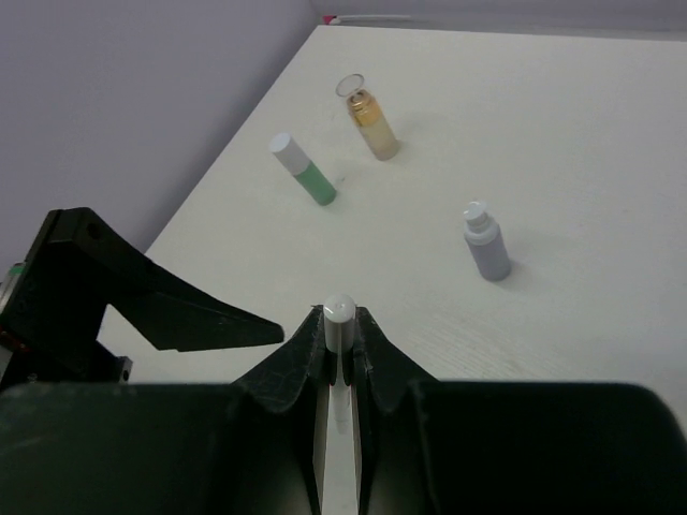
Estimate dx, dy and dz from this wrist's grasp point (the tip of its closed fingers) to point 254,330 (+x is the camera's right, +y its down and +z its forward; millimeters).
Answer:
(-48, 21, 87)

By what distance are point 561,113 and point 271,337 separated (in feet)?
1.387

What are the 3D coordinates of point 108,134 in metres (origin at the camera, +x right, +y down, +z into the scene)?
(-0.355, -0.187, 0.645)

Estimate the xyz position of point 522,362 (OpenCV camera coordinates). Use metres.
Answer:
(0.162, 0.095, 0.374)

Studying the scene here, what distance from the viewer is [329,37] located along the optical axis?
0.765 meters

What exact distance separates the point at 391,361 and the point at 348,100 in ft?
1.474

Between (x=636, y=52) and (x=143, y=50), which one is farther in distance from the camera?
(x=143, y=50)

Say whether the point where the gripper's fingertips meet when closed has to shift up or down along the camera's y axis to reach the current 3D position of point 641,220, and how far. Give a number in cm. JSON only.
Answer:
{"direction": "up", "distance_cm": 5.3}

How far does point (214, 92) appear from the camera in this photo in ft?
2.424

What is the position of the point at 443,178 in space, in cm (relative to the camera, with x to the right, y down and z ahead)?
(12.4, -9.2, 50.5)

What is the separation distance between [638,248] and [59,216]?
17.05 inches

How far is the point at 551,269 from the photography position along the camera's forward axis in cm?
39.9

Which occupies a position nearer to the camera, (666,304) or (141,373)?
(666,304)

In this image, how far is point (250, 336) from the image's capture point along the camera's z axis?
0.790 ft

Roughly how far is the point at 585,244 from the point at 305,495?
401 millimetres

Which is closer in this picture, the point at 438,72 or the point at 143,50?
the point at 438,72

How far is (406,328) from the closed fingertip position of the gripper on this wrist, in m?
0.304

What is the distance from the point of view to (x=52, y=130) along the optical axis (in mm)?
591

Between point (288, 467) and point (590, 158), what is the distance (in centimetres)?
47.6

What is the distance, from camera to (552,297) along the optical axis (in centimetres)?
38.7

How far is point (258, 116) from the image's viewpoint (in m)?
0.751

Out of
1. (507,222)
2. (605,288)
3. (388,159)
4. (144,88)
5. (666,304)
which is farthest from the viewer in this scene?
(144,88)

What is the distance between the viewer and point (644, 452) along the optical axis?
0.030 metres

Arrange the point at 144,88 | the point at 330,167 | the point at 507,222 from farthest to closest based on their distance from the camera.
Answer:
the point at 144,88 → the point at 330,167 → the point at 507,222

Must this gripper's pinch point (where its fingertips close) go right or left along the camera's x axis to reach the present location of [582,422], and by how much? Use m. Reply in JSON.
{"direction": "right", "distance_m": 0.018}

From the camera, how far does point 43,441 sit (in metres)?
0.031

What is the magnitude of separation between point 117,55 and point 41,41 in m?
0.094
